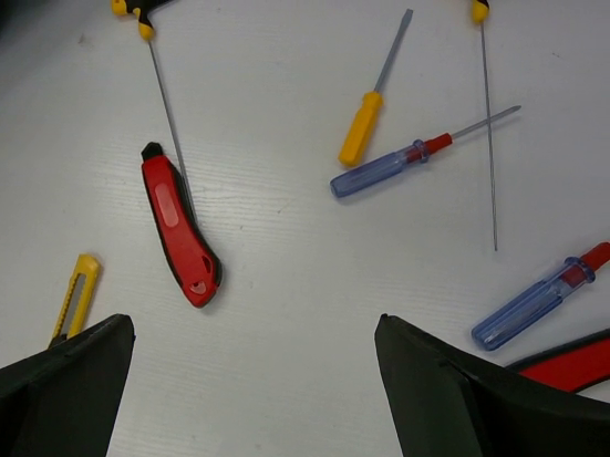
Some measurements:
Query: What's the fingertip-to-target distance if the target is the red knife at x=181, y=227?
[A] 132 mm
[B] 231 mm
Result: [B]
Query: What's the fingertip-to-target distance if the target is the orange screwdriver at x=364, y=124?
[A] 267 mm
[B] 663 mm
[C] 170 mm
[D] 421 mm
Result: [A]
